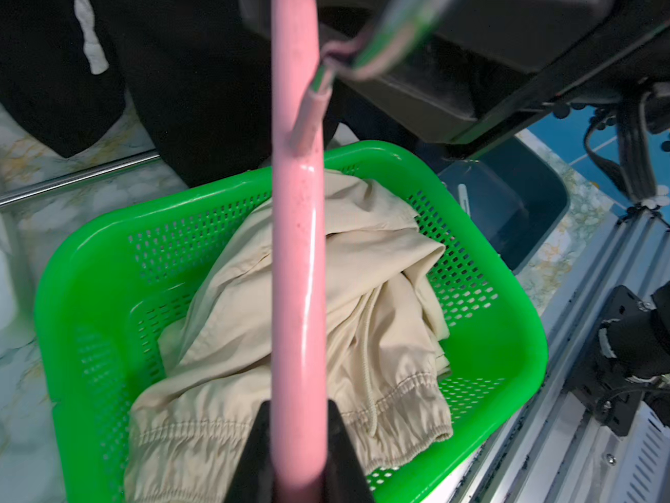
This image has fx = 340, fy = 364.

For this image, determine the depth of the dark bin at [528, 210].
About 56.3 cm from the camera.

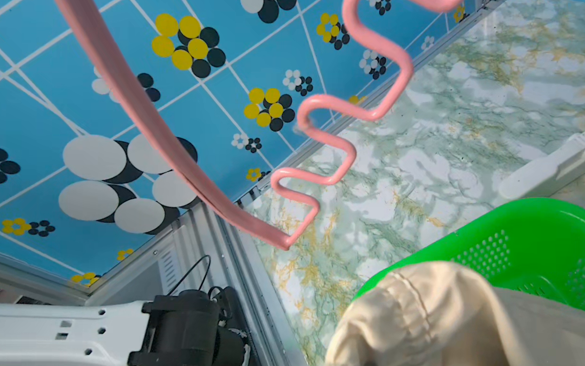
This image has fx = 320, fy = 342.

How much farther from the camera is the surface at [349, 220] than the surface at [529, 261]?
Close to 18.5 cm.

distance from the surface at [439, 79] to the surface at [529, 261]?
Roughly 37.3 cm.

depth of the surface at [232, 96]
60.1 cm.

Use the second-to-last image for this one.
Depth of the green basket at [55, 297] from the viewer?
Looks like 21.8 cm.

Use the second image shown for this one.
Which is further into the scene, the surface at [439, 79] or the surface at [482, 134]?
The farther one is the surface at [439, 79].

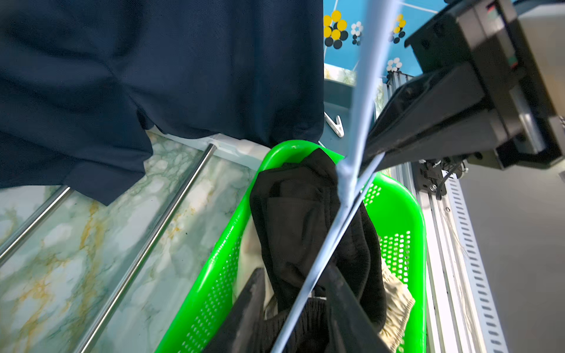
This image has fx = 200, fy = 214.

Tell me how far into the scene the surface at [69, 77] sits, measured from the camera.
Approximately 21.4 cm.

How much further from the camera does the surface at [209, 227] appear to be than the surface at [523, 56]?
About 24.5 cm.

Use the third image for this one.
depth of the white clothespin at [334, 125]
Estimated at 49.2 cm.

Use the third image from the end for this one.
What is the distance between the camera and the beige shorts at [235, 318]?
The beige shorts at [235, 318] sit about 27.2 cm away.

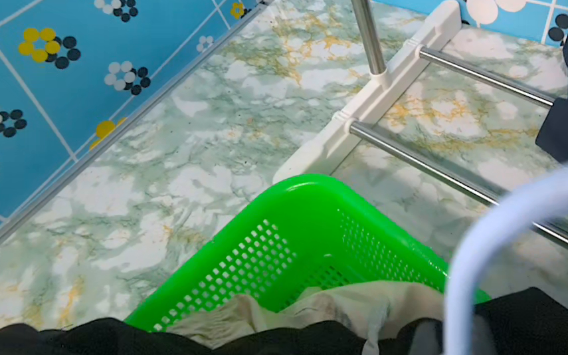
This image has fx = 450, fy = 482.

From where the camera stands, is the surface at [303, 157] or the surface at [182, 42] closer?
The surface at [303, 157], it seems.

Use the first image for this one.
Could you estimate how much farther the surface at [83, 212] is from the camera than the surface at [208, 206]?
Approximately 4.8 cm.

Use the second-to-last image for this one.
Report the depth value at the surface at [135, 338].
Roughly 26.4 cm.

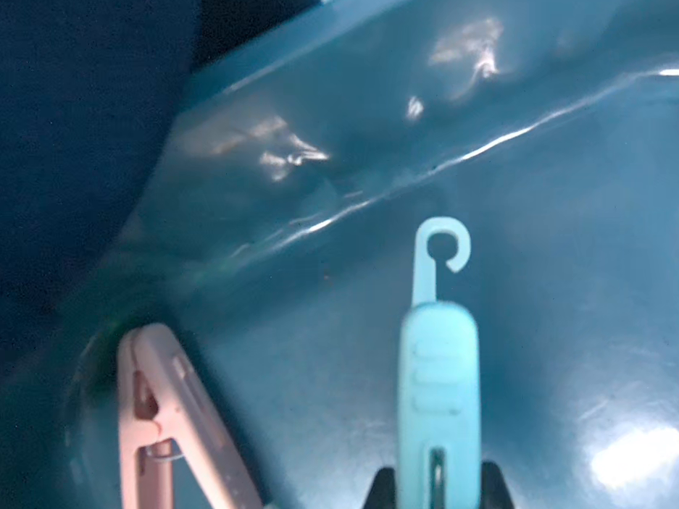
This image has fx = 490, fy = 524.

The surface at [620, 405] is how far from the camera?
Estimated at 11.9 cm.

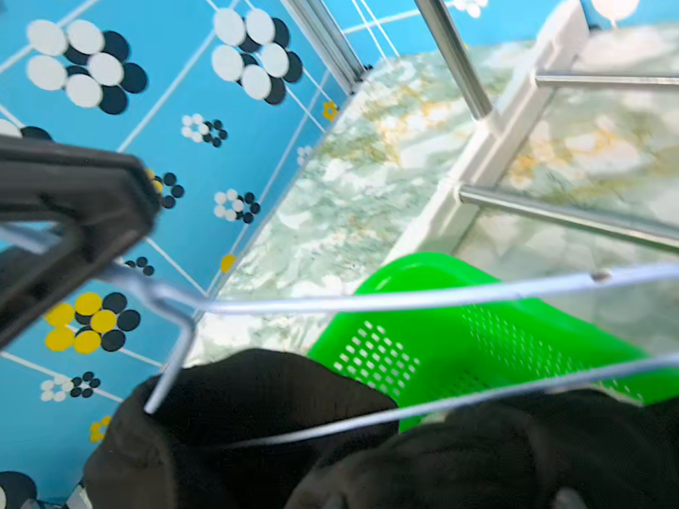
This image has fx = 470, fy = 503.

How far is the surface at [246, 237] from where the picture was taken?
79.9 cm from the camera.

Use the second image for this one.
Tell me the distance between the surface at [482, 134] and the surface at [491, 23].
It comes to 27.4 cm.

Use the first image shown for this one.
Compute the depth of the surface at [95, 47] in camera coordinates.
Looks like 28.0 cm.

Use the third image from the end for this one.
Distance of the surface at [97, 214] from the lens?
69.6 cm from the camera.

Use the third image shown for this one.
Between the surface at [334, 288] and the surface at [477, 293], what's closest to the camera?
The surface at [334, 288], I think.

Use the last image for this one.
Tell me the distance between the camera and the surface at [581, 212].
Close to 38.6 cm.

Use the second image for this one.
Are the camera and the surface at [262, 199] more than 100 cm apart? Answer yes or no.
No

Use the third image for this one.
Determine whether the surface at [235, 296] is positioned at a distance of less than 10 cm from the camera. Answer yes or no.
No

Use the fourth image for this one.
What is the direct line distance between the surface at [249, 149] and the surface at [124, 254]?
My estimate is 18.1 cm.

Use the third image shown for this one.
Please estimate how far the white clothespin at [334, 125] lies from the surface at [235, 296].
It's about 39.0 cm.

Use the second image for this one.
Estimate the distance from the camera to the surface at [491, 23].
It's 59.3 cm away.

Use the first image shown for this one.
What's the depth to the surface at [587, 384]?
45.5 cm from the camera.

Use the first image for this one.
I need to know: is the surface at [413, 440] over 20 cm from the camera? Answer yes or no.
Yes

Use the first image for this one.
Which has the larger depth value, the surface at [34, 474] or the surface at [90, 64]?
Farther: the surface at [90, 64]

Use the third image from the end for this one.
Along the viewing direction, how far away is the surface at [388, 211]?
54.7 cm.

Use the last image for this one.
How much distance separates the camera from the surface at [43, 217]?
Maybe 11.8 cm.

